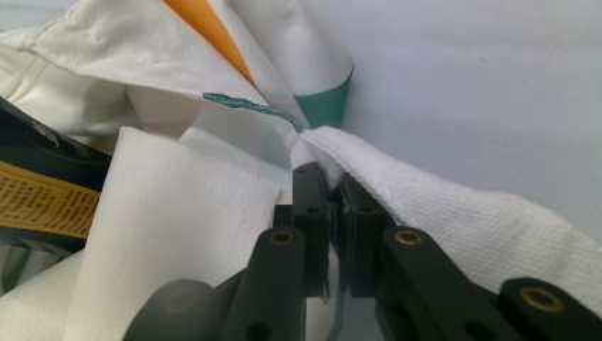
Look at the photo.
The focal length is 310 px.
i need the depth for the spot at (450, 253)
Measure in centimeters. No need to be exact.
The spot at (450, 253) sits about 9 centimeters away.
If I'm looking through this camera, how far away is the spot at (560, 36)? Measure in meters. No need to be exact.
Around 0.17 meters.
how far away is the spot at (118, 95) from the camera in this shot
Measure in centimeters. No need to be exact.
Depth: 18 centimeters.
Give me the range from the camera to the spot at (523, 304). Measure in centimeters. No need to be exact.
Looks like 5 centimeters.
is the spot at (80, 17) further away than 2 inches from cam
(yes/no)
yes
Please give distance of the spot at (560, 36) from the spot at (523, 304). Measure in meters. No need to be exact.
Best guess: 0.18 meters.
